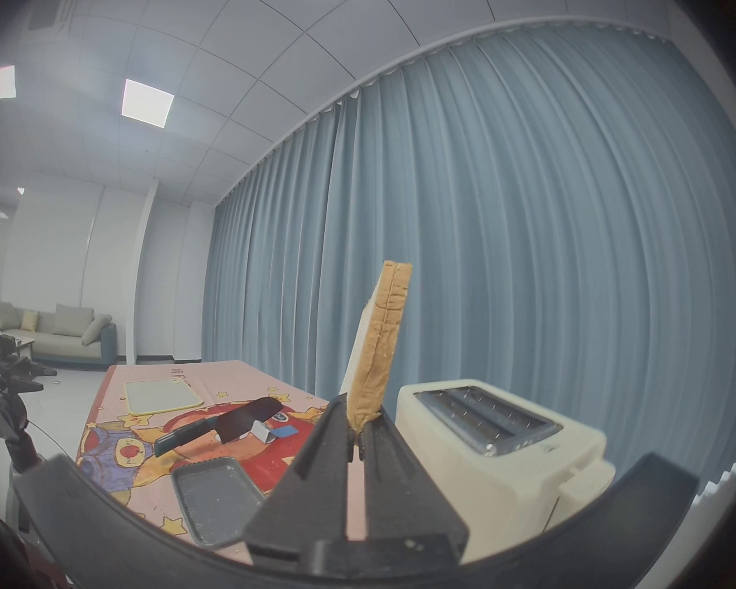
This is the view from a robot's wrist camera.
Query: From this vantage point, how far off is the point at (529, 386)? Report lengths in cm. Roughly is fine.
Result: 63 cm
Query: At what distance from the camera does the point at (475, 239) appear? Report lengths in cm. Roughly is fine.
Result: 79 cm
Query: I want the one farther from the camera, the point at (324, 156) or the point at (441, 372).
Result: The point at (324, 156)
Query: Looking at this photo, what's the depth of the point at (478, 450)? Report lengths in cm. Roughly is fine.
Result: 14 cm
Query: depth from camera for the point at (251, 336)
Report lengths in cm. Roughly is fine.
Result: 181 cm
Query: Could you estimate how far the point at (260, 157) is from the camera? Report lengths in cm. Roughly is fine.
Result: 213 cm
